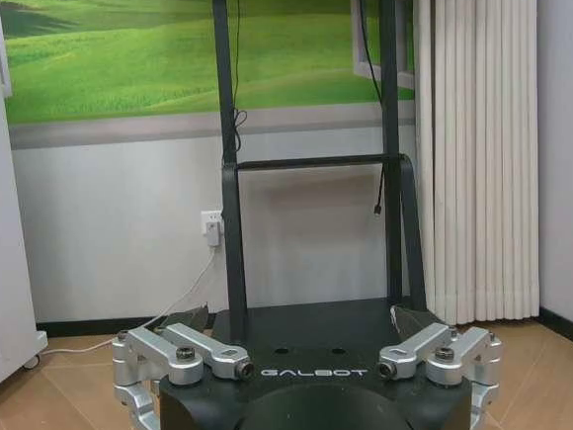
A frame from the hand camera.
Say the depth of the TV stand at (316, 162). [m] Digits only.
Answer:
1.05
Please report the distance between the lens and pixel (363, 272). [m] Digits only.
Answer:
1.39
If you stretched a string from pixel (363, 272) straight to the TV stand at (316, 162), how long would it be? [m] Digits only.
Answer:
0.52
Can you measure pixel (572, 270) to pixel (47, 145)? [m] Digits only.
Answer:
1.73
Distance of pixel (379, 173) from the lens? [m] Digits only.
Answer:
1.36
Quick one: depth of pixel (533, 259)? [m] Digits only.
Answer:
1.25
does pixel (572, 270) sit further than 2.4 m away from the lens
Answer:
no
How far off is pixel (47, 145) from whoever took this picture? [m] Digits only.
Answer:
1.31
